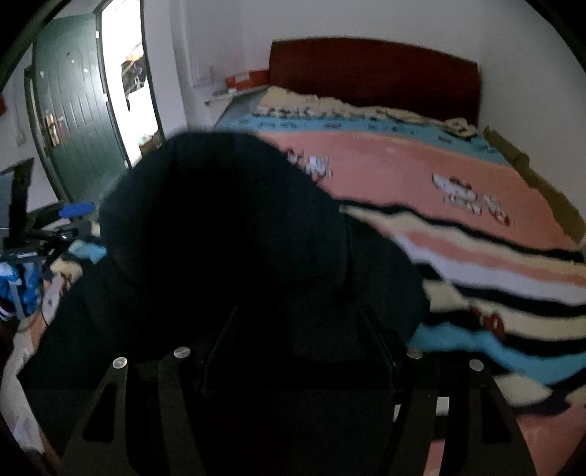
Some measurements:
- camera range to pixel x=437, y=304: 10.2 in
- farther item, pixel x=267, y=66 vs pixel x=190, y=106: pixel x=267, y=66
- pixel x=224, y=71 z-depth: 46.1 in
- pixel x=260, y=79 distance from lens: 49.0 in
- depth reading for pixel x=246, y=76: 46.1 in
